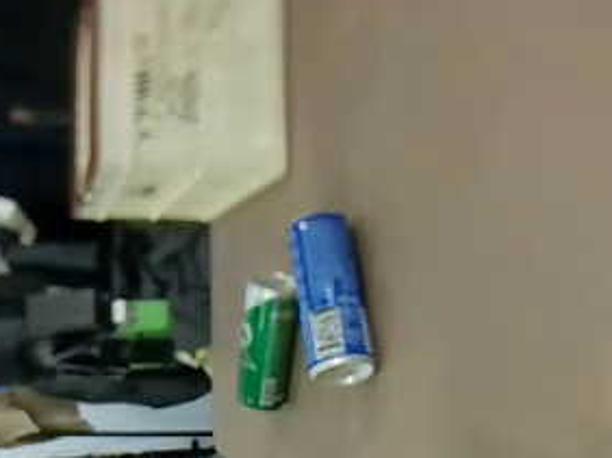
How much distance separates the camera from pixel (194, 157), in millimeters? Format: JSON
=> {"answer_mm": 800}
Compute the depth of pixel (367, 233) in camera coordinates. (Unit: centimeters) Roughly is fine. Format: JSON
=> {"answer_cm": 63}
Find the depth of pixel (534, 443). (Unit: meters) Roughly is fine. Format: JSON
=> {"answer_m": 0.39}
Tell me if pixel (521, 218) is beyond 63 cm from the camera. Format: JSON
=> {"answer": false}
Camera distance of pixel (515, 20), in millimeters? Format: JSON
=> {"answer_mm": 432}
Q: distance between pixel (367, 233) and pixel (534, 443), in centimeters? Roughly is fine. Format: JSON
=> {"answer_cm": 27}
